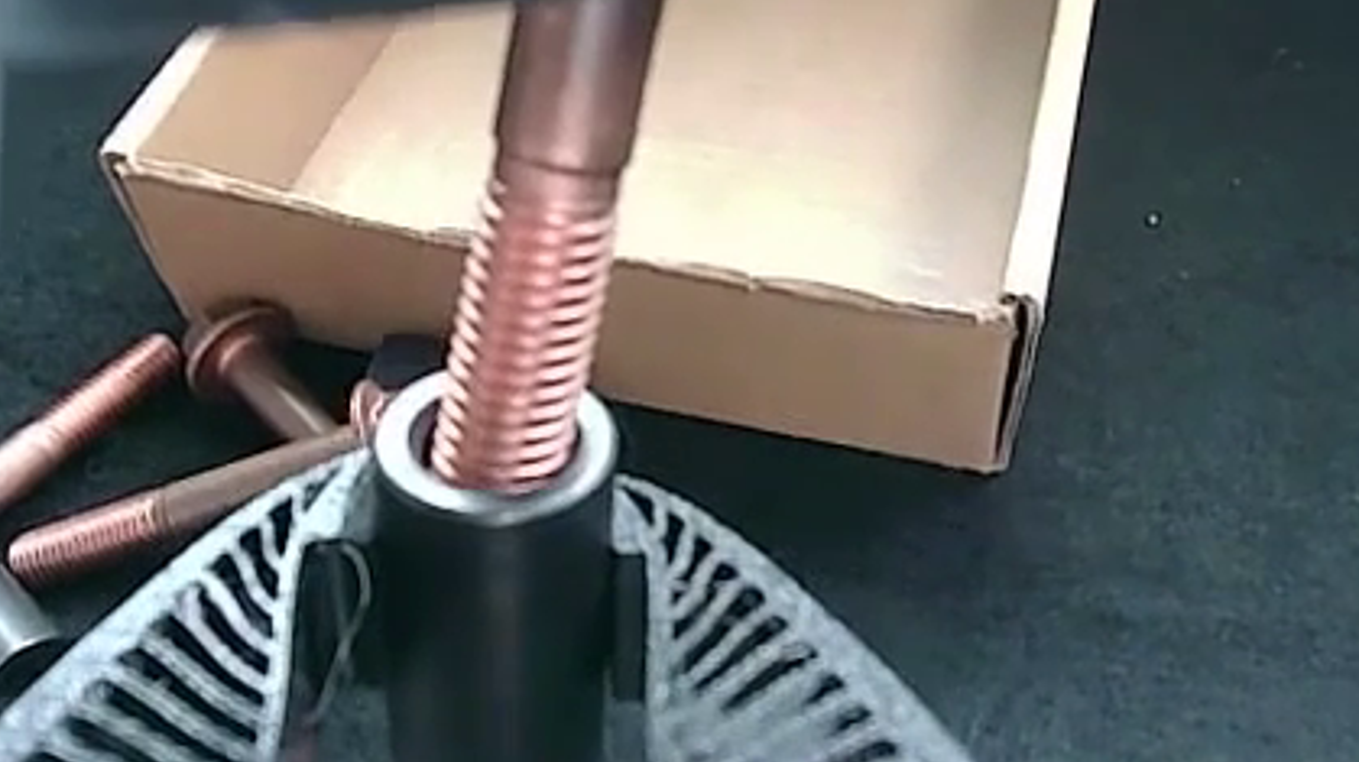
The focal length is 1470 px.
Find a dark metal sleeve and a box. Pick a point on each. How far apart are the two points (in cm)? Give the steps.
Dark metal sleeve: pixel (491, 588), depth ≈ 11.4 cm
Box: pixel (844, 186), depth ≈ 28.5 cm
Offset across the image ≈ 7.6 cm
Depth offset = 28.5 - 11.4 = 17.1 cm
Distance = √(offset across the image² + depth offset²) = √(7.6² + 17.1²) = 18.7 cm
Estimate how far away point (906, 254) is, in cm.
27.0
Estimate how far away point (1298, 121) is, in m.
0.290
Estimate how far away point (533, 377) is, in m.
0.108
